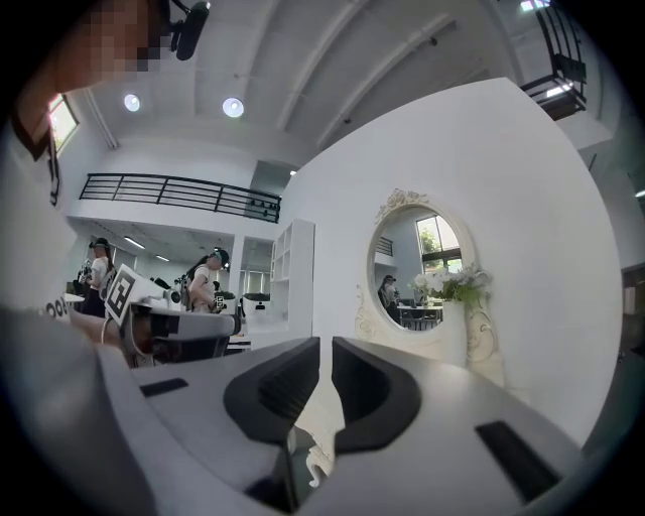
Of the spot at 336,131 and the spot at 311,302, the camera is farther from the spot at 336,131.
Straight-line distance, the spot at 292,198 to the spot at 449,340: 3.0 metres.
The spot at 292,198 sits 2.8 metres from the camera.
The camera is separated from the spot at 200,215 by 3.0 metres.
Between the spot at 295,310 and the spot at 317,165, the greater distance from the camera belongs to the spot at 317,165.
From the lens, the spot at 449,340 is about 0.4 metres away.
